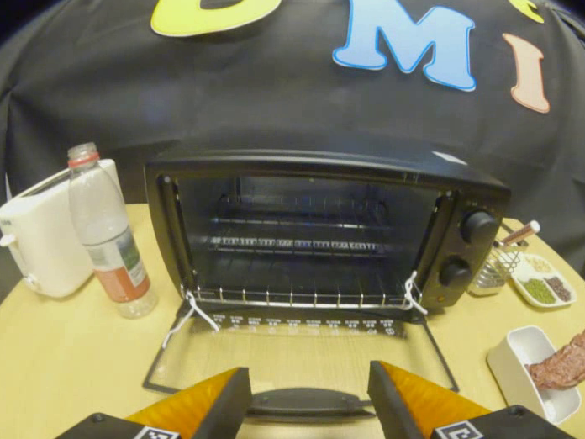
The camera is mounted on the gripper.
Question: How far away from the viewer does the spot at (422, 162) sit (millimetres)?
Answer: Roughly 226 mm from the viewpoint.

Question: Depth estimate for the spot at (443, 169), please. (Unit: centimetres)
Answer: Its depth is about 21.6 cm.

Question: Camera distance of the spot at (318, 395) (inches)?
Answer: Approximately 7.6 in.

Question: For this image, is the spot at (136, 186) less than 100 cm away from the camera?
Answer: Yes.

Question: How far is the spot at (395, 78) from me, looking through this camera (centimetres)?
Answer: Its depth is about 46.7 cm.

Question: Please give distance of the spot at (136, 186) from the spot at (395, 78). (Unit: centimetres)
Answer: Roughly 65.0 cm in a straight line.

